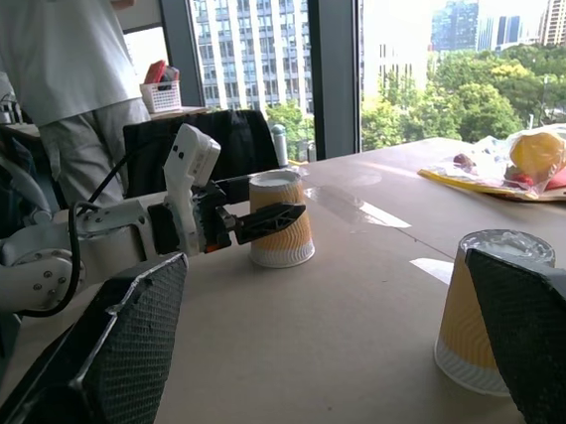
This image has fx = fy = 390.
the point at x=557, y=137 distance from lens = 51 centimeters
viewer distance to the point at x=557, y=204 = 50 centimeters
depth at the point at x=507, y=227 = 44 centimeters
